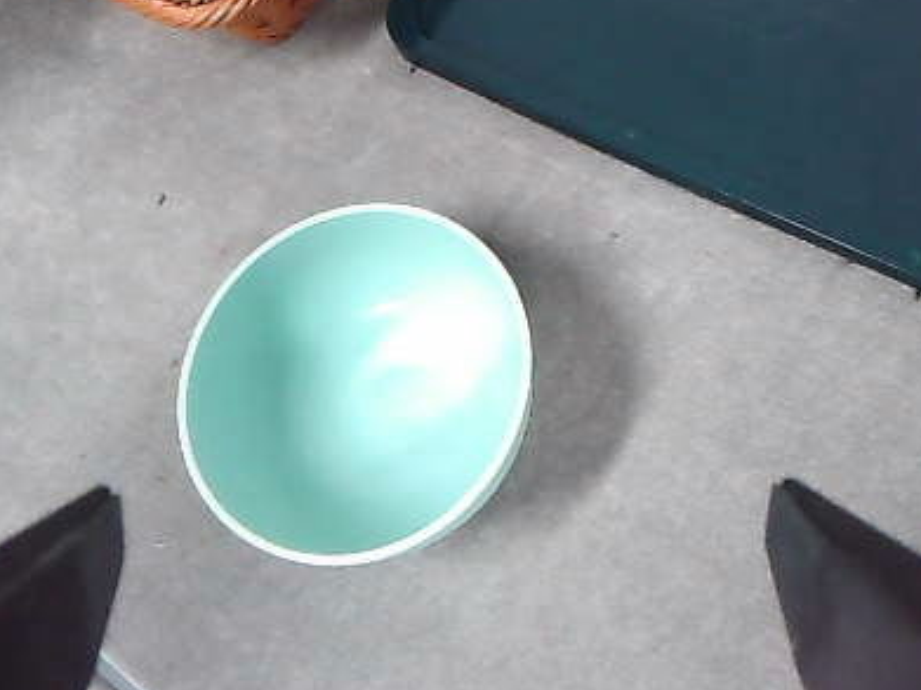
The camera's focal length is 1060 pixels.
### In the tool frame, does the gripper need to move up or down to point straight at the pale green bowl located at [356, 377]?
down

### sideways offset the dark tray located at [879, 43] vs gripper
right: 0.157 m

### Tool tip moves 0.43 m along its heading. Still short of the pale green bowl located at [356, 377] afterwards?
no

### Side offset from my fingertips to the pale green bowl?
left: 0.034 m

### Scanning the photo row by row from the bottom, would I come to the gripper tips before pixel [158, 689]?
no

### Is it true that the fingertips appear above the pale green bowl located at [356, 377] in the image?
no

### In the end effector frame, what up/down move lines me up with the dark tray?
up: 0.007 m

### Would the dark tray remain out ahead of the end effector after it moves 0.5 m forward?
no

